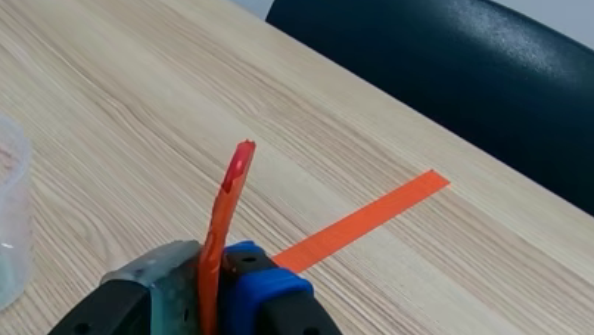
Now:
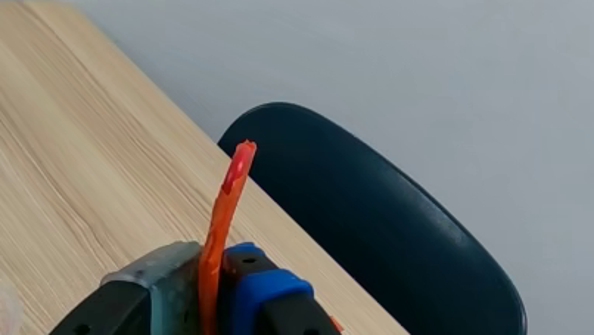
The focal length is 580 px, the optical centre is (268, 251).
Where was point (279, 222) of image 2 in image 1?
[349, 84]
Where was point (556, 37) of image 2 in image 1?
out of view
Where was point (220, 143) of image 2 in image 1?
[268, 19]
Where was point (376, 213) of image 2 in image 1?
[467, 54]
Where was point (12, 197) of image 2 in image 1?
[35, 86]
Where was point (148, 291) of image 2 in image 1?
on the gripper
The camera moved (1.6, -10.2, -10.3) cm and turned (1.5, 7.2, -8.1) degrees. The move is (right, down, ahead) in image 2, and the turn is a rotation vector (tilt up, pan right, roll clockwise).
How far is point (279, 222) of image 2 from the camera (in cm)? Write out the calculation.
Same point in image 1: (349, 84)
Lens distortion: small
Without the rotation = (349, 84) rotated by (-1.5, -7.2, 8.1) degrees = (297, 110)
Parallax in y = 110 − 222 = -112 px
Pixels from centre = 110 − 251 = -141 px
Depth = (focal length × move down − pixels from centre × move ahead) / parallax = (580 × (-10.2) − (-141) × (-10.3)) / (-112) = (-5916 − 1452.3) / (-112) = -7368.3 / (-112) = 65.8 cm
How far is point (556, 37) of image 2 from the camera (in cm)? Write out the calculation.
Same point in image 1: out of view, so can't triangulate
Depth ≈ 97.0 cm
